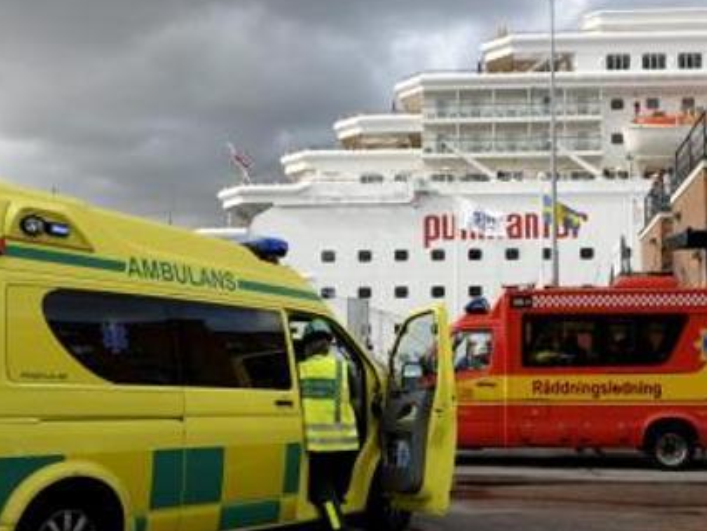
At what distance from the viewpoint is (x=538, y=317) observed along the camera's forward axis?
1439 centimetres

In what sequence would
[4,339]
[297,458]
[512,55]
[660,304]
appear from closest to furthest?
[4,339], [297,458], [660,304], [512,55]

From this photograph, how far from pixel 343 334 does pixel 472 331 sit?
22.4 feet

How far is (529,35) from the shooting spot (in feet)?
187

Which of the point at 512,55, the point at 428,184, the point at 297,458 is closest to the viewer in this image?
the point at 297,458

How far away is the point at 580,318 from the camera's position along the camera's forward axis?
14322 mm

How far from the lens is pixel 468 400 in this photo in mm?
14494

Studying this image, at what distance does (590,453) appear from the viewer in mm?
16146

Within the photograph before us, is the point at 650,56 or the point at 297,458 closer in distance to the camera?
the point at 297,458

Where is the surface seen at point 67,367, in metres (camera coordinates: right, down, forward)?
(-1.56, 0.56, 6.05)

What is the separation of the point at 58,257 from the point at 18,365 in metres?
0.70

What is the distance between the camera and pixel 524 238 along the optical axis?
1770 inches

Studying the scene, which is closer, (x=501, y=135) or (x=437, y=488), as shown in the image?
(x=437, y=488)

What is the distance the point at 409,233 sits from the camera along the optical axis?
45.7 m

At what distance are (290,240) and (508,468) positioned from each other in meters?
33.3

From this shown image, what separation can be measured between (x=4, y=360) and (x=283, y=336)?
7.31 ft

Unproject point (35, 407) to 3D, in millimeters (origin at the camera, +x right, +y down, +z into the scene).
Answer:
(-1673, 756, 5842)

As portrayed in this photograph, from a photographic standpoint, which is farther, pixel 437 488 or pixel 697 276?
pixel 697 276

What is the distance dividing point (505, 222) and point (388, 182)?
20.2 ft

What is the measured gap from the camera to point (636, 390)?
14.0 meters

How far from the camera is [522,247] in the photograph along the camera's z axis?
147 ft

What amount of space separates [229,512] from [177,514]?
45cm

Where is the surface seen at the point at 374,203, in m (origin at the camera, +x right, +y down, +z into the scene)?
(0.93, -2.65, 46.00)
